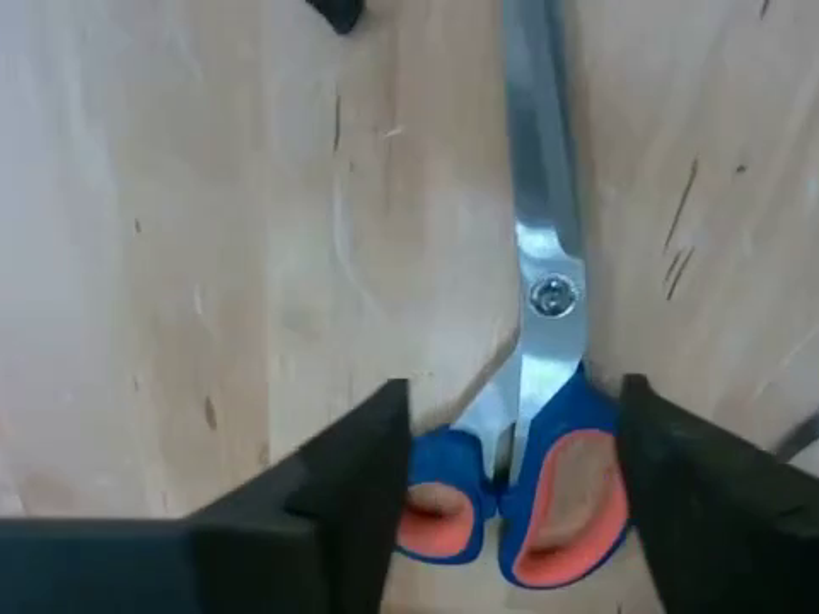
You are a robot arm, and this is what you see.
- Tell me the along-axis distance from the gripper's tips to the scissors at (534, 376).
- 4.1 cm
